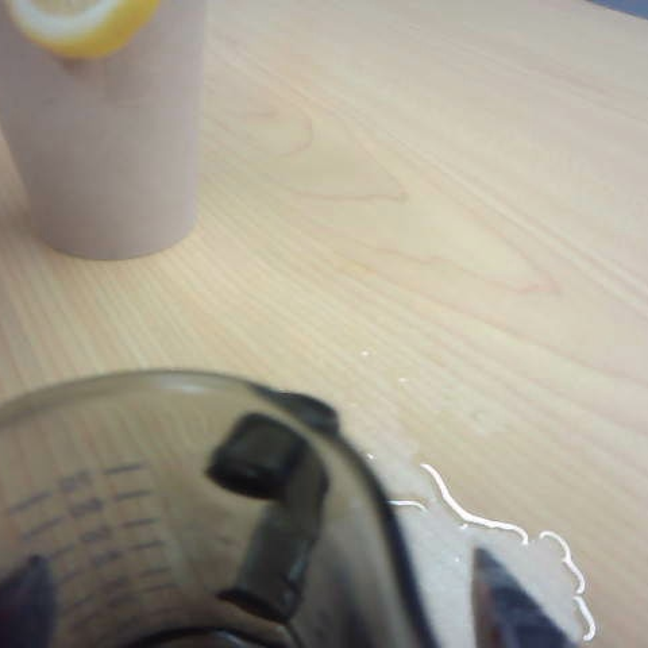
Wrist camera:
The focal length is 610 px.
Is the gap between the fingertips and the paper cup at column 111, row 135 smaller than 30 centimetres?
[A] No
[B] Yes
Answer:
B
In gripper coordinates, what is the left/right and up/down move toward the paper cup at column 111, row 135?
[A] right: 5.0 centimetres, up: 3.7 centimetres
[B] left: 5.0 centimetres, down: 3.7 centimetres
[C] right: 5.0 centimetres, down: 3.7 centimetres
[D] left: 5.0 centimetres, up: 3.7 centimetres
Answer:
D
